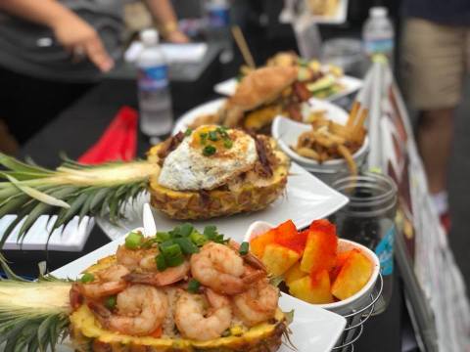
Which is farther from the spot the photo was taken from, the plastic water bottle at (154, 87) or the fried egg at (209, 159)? plastic water bottle
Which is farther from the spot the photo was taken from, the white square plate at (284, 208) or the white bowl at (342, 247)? white square plate
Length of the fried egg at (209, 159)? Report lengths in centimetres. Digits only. 11.3
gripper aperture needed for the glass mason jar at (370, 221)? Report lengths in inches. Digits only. 2.6
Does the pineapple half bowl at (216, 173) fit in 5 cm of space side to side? no
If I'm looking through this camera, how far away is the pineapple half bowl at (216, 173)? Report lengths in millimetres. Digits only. 993
